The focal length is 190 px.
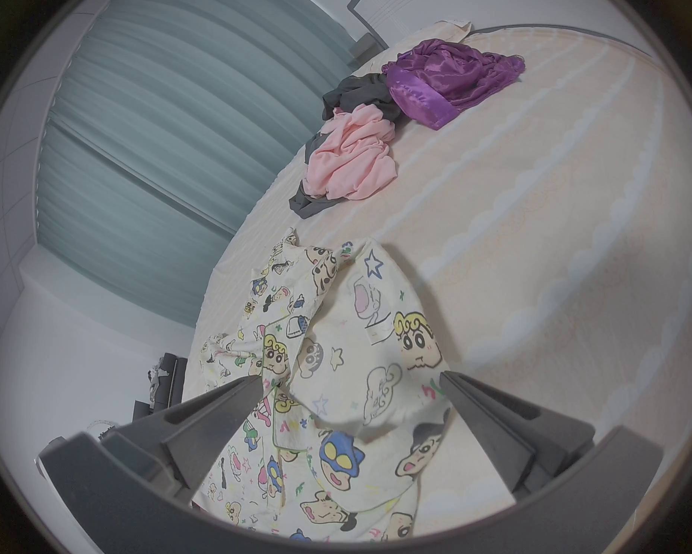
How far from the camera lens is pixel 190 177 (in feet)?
3.63

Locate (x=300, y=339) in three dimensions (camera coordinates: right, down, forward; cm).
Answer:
(-5.0, 6.8, 20.2)

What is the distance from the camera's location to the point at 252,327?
0.32 m

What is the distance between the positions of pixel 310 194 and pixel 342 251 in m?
0.20

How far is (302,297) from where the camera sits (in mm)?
222

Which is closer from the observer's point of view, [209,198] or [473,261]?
[473,261]

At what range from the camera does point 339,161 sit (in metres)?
0.25

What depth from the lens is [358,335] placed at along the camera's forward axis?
17.1 cm

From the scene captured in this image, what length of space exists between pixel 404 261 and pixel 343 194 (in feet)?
0.51

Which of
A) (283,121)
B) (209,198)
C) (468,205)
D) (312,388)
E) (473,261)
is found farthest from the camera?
(209,198)

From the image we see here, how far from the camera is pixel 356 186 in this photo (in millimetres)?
251

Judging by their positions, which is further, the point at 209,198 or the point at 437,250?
the point at 209,198

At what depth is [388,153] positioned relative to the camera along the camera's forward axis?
28.5cm

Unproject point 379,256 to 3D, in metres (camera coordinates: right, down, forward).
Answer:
(0.028, -0.017, 0.164)

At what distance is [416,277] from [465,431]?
11.8 cm

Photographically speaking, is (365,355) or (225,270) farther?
(225,270)

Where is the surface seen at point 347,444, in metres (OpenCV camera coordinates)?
(0.001, 0.102, 0.095)

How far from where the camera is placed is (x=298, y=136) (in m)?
1.17

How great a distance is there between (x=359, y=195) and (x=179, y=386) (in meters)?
2.62

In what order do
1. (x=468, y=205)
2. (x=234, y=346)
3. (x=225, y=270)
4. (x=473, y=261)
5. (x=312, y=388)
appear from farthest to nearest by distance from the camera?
(x=225, y=270) → (x=234, y=346) → (x=312, y=388) → (x=468, y=205) → (x=473, y=261)

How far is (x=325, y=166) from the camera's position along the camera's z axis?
0.26 metres

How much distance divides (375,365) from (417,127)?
358 millimetres

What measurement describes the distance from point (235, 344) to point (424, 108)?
1.694 ft
